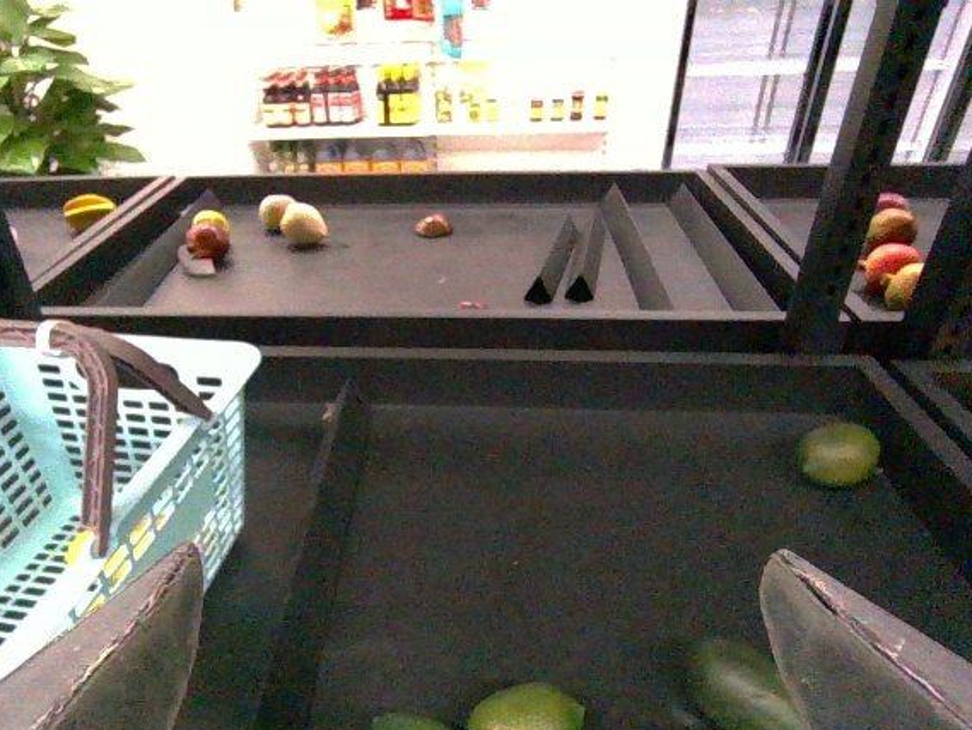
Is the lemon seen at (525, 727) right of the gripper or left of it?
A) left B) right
B) right
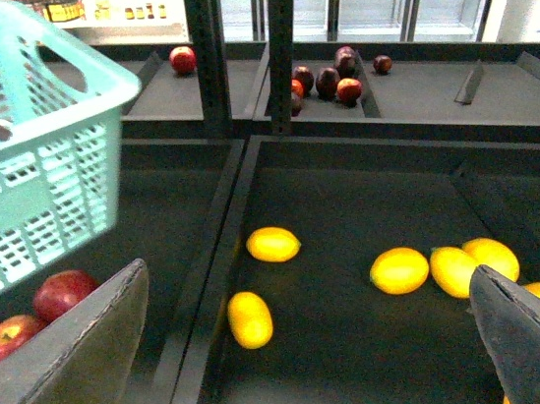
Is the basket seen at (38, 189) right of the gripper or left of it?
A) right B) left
B) left
